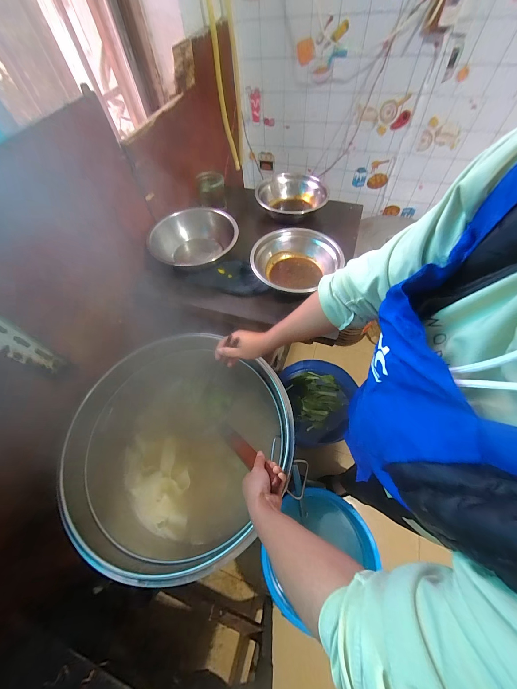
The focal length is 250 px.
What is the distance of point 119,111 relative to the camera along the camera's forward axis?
1.02 meters

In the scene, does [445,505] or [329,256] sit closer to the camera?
[445,505]

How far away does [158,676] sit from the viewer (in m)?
0.45

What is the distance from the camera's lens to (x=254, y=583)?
1031mm

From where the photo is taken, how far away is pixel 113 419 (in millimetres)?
747

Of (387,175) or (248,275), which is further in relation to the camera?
(387,175)

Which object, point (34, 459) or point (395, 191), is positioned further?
point (395, 191)

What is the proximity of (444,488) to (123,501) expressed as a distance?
0.78 meters

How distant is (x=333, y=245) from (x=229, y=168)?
29.01 inches

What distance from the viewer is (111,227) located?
2.140 feet

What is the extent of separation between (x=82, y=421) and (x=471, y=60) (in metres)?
1.65

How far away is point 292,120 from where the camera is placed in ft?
3.78

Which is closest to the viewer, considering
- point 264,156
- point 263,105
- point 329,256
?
point 329,256

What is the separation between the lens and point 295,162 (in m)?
1.28

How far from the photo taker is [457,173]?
1.08 metres

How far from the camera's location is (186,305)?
708 millimetres

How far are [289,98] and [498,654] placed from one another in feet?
5.11

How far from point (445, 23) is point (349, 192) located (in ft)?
1.97

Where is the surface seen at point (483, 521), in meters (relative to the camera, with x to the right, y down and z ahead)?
(0.136, 0.107, 0.150)

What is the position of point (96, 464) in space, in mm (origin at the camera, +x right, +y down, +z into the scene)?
(-452, 336, 697)

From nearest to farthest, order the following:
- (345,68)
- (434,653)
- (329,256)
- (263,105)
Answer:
(434,653)
(329,256)
(345,68)
(263,105)

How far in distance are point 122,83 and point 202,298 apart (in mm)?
805

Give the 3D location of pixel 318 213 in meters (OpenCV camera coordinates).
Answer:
(0.210, -0.459, 0.869)
